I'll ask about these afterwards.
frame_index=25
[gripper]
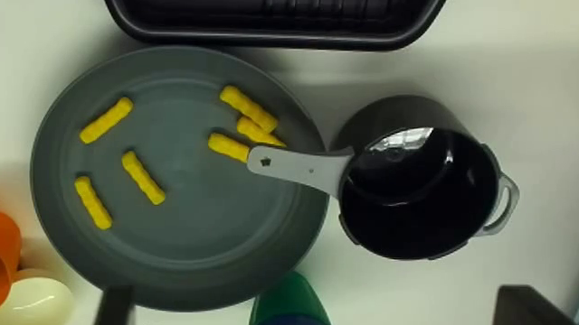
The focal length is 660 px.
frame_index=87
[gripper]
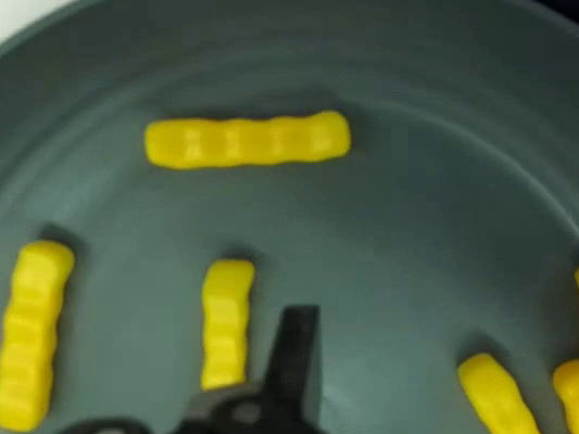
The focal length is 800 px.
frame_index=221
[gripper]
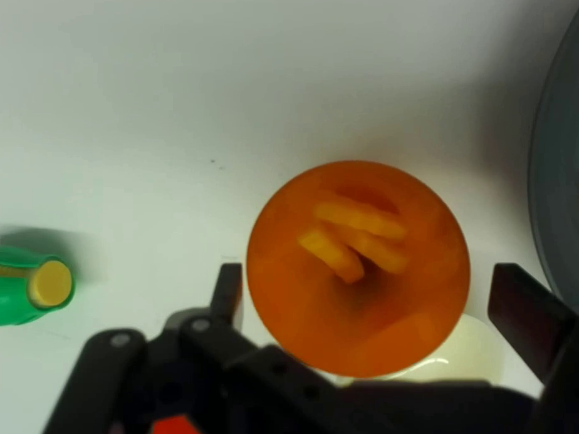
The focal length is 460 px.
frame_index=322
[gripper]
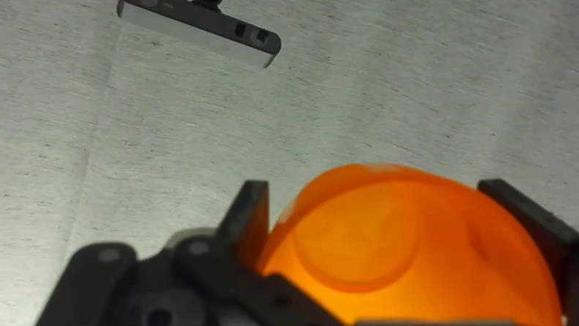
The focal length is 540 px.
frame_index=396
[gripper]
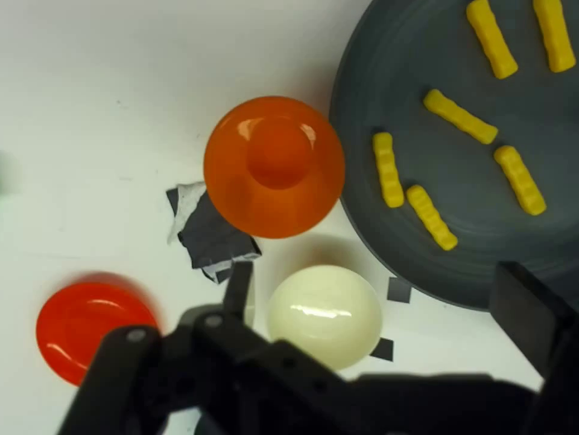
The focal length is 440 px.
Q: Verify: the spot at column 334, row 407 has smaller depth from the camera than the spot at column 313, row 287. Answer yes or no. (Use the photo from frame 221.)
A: yes
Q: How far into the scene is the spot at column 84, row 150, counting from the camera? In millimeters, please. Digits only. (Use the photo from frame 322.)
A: 1063
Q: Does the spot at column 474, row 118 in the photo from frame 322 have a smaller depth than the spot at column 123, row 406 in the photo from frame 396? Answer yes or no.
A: no
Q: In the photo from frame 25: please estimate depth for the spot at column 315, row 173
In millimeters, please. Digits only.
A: 502
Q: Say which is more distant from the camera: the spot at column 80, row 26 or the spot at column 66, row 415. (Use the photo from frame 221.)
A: spot at column 80, row 26
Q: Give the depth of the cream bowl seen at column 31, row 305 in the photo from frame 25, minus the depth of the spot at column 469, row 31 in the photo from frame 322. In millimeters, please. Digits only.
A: -433
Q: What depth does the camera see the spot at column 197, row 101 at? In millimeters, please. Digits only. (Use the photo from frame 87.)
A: 215
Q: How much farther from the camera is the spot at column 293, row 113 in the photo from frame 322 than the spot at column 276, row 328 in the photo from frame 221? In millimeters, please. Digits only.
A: 898
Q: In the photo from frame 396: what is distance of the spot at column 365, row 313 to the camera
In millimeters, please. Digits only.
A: 307
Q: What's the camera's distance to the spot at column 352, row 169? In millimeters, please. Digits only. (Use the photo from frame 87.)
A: 218
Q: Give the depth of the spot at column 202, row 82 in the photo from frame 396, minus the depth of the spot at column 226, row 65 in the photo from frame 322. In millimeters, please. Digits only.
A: -718
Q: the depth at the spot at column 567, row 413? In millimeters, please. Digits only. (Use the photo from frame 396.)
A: 75
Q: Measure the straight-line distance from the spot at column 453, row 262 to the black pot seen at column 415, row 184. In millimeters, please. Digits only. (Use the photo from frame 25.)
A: 98
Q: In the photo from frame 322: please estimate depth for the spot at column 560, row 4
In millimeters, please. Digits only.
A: 1033
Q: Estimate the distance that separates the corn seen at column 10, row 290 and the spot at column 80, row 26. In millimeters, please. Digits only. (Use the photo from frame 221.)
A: 144
